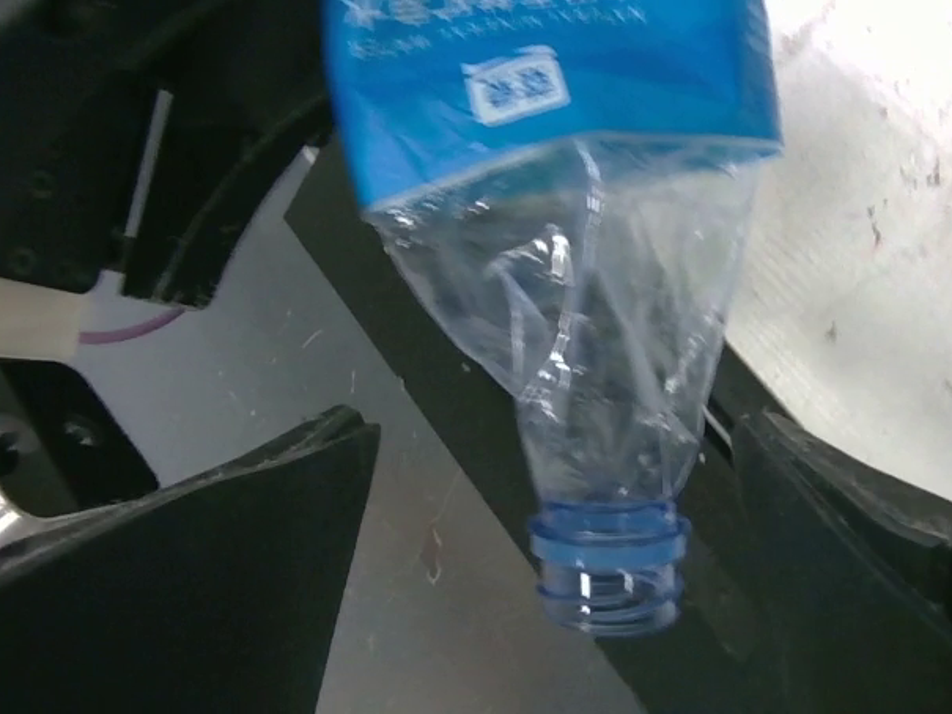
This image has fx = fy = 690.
Q: With 1.4 inches more along my pointing direction, would I still be short of the blue label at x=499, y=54?
A: No
Q: State the lateral offset of the blue label with respect to the gripper tips. Answer in a sentence.
A: Measured sideways from the fingers, the position of the blue label is 0.3 inches left.
